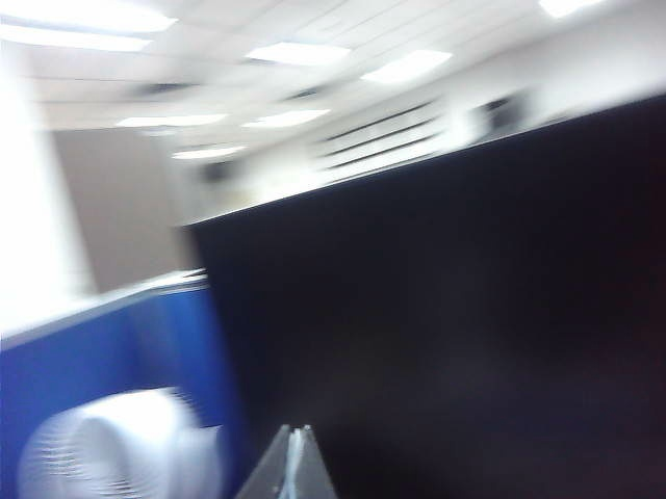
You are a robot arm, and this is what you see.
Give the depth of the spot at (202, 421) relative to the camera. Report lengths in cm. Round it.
91
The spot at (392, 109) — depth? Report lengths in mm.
4829
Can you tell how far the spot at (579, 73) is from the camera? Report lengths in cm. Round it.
394
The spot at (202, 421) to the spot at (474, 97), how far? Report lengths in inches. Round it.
166
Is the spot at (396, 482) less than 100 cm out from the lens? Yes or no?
yes
